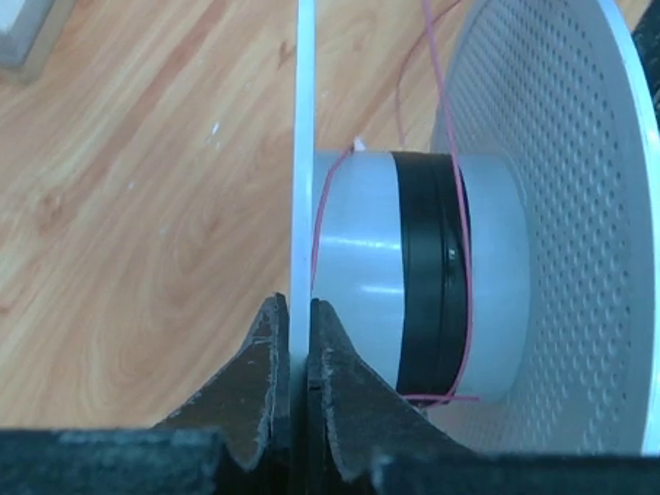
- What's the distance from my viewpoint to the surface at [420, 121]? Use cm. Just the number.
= 43.4
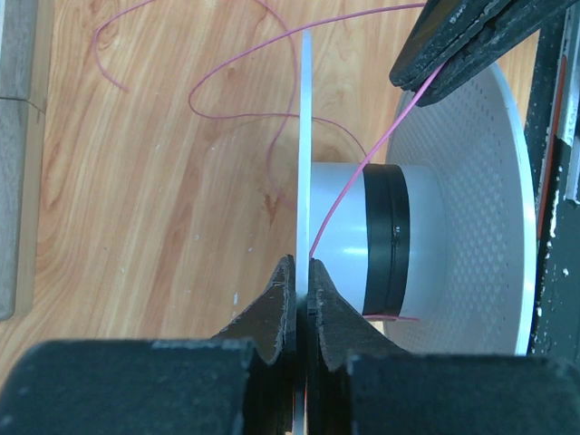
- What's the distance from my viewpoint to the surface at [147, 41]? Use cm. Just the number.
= 30.8
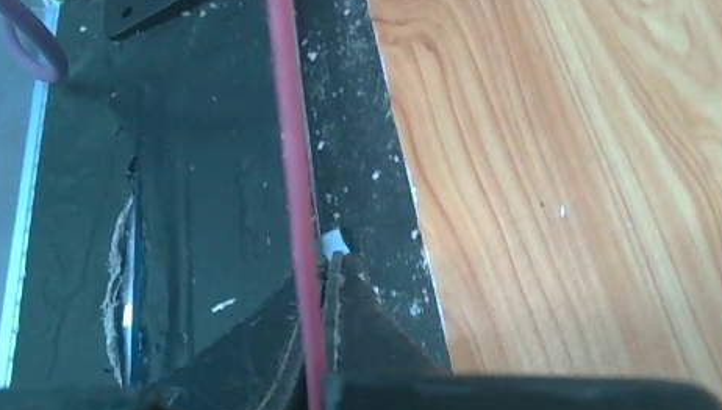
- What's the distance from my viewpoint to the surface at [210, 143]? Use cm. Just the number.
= 23.9
